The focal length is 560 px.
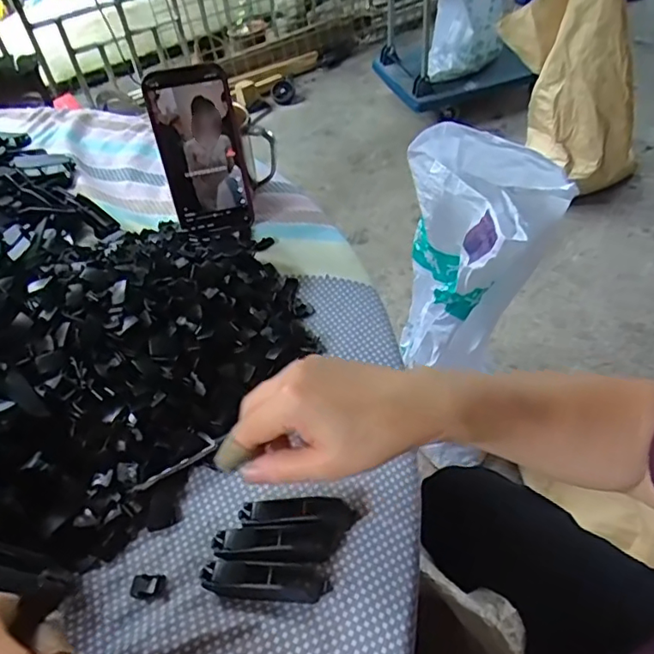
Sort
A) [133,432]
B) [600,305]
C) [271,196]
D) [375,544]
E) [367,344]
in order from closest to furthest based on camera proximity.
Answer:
[375,544] < [133,432] < [367,344] < [271,196] < [600,305]

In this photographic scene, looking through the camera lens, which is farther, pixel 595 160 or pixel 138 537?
pixel 595 160

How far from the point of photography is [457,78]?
2.322 meters

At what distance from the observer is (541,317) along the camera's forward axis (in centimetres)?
157.8

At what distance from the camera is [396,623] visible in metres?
0.320

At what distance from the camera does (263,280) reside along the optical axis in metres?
0.482

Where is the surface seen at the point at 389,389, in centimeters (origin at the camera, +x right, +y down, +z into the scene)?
(3.5, 3.5, 31.1)

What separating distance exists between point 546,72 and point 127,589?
186.0cm

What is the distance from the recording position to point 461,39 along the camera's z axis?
7.220 feet

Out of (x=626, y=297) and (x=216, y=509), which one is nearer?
(x=216, y=509)

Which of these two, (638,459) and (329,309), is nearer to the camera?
(638,459)

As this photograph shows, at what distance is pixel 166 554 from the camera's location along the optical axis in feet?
1.177

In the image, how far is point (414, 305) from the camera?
1.215 meters

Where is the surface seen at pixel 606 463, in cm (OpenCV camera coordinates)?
(17.9, 8.8, 35.7)

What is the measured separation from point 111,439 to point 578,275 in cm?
156.5

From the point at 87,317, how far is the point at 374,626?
11.42 inches

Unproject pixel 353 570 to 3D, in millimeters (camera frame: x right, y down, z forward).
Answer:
(16, 150, 342)

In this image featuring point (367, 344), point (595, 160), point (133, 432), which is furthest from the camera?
point (595, 160)

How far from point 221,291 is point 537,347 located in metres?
1.196

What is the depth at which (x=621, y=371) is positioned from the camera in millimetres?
1414

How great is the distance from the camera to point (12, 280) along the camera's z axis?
443mm

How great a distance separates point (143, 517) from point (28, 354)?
0.479ft
